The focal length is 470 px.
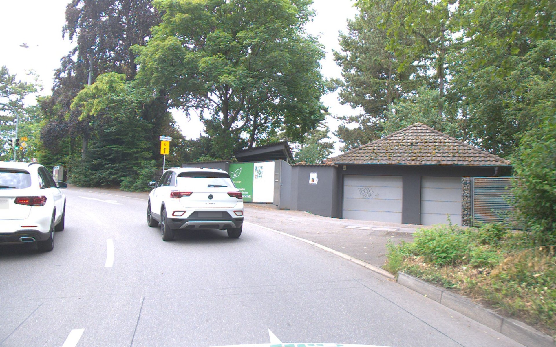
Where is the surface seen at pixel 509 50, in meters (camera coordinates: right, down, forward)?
(5.44, -2.76, 11.22)

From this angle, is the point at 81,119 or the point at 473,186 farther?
the point at 81,119

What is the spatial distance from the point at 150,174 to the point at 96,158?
513cm

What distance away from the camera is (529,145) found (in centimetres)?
686

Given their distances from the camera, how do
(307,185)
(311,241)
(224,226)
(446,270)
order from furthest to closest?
(307,185), (311,241), (224,226), (446,270)

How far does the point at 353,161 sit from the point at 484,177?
5729 millimetres

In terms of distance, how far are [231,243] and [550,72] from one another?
1410 cm

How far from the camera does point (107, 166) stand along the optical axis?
30526 millimetres

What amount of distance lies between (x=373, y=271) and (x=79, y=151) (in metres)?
34.1

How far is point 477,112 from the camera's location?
22.3 metres

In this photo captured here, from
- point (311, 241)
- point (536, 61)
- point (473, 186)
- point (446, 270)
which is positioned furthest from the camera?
point (536, 61)

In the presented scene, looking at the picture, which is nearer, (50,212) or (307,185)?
(50,212)

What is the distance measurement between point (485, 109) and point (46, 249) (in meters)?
19.8

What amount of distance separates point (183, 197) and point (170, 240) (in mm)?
952

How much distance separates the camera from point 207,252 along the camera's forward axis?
8.84m

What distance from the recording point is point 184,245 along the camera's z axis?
953cm

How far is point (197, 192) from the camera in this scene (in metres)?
9.39

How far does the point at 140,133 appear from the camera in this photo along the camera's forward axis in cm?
3403

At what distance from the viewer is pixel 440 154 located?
1912 cm

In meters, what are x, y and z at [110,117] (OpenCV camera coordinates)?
(-11.58, -3.40, 31.49)

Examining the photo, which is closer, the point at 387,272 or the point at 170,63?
the point at 387,272

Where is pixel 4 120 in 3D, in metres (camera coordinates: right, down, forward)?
(-36.58, -6.27, 61.49)

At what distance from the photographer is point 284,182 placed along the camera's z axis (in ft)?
69.7
